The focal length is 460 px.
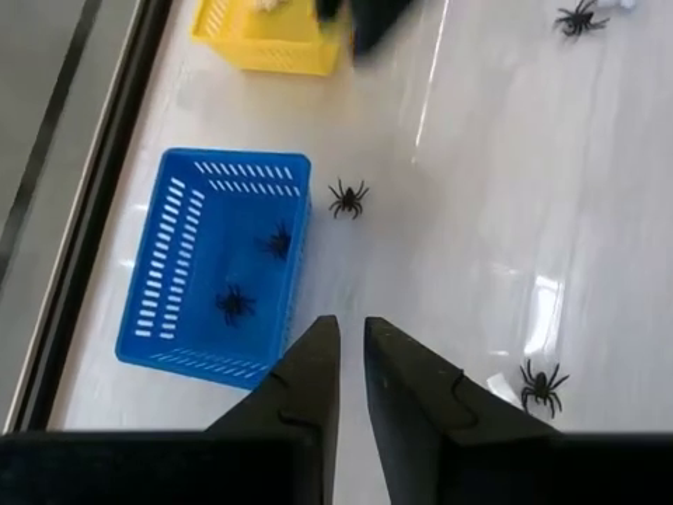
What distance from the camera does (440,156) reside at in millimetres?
339

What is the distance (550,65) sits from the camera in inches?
13.24

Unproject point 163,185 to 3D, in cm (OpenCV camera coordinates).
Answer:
(-12.5, -4.8, 32.0)

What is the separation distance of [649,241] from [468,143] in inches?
5.18

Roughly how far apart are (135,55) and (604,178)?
15.62 inches

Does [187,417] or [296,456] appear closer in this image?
[296,456]

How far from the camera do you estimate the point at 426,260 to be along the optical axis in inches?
12.76

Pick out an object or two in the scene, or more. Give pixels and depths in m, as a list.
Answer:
- slotted basket (218, 267): 0.353 m

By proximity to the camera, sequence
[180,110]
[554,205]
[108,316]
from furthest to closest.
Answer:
[180,110], [108,316], [554,205]

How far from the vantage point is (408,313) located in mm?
319

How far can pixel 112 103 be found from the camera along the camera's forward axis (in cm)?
39.6

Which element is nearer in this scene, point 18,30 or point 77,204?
point 77,204

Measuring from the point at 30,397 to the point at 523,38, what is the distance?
18.85 inches

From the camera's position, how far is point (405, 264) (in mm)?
327

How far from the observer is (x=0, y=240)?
149.8 centimetres

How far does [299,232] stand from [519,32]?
0.23 metres

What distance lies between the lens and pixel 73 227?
0.38 metres

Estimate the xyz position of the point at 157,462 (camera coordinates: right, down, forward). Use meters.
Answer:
(-0.014, 0.016, 0.034)
